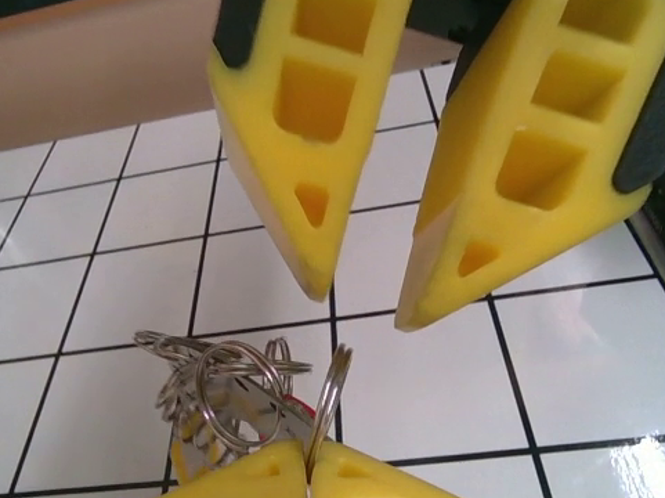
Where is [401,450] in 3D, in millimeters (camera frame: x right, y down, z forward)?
(37, 108, 291)

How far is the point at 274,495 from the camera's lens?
0.071 m

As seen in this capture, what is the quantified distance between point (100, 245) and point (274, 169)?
0.419 m

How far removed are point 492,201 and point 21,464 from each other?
13.93 inches

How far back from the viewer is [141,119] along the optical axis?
26.22 inches

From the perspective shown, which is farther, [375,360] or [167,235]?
[167,235]

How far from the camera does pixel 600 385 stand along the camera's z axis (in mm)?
297

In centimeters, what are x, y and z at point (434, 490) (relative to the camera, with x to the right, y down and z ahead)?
(1.4, 3.3, 7.4)

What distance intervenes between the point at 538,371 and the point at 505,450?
0.051 meters

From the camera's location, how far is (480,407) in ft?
0.986

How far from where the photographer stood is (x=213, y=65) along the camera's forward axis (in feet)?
0.259

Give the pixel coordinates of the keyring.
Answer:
(333, 392)

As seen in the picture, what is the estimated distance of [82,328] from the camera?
0.392 m

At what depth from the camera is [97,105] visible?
0.651 m

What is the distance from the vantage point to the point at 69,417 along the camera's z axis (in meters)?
0.340

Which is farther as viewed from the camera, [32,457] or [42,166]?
[42,166]

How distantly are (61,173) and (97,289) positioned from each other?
0.191 m

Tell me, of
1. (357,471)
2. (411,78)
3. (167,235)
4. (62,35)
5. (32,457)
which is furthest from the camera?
(62,35)
